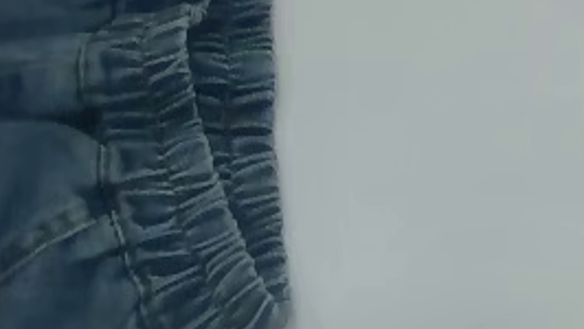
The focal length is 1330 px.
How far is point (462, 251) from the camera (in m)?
0.499
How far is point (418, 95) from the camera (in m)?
0.539
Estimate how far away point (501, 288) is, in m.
0.489
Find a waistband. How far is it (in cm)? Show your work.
Position in the image: (194, 134)
Edges: (99, 126), (270, 119)
Apparent span = √((270 − 99)² + (126 − 119)²) = 171 px
Physical span ≈ 6.6 cm
Distance = focal length × physical span ÷ apparent span = 1330 × 6.6 ÷ 171 = 51.3 cm
